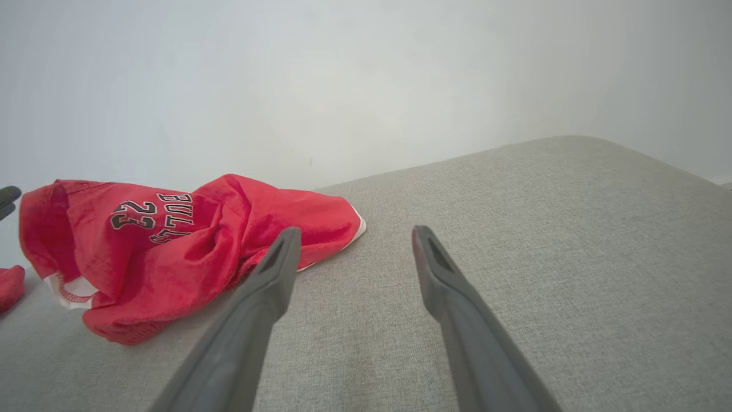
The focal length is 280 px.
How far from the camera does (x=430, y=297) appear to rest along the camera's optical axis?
0.288 ft

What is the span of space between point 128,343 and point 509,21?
66.1 centimetres

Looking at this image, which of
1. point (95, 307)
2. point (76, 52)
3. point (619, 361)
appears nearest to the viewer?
point (619, 361)

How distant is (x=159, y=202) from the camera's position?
0.242 meters

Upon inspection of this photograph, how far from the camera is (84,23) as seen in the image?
0.449m

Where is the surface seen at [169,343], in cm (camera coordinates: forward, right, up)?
(22.5, -16.4, -9.5)

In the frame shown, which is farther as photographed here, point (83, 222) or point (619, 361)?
point (83, 222)

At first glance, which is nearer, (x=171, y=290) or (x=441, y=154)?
(x=171, y=290)

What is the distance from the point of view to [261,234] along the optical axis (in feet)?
0.809

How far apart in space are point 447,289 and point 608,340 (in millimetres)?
143

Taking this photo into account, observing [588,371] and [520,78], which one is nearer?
[588,371]

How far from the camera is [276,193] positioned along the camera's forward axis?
0.864 feet

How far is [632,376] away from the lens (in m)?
0.138

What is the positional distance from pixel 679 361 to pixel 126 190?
39.9 cm

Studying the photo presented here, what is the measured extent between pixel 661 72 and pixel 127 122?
1.020 metres

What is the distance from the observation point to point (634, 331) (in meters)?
0.155

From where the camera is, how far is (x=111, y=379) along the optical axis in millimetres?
209

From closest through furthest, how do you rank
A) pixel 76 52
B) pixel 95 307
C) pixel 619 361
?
1. pixel 619 361
2. pixel 95 307
3. pixel 76 52

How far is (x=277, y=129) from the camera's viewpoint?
0.545 m

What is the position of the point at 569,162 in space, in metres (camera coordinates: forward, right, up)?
(0.334, 0.243, 0.080)

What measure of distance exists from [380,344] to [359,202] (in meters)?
0.198

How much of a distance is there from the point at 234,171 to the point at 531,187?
0.545 metres

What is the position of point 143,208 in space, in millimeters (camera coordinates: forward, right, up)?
(231, -190, 17)
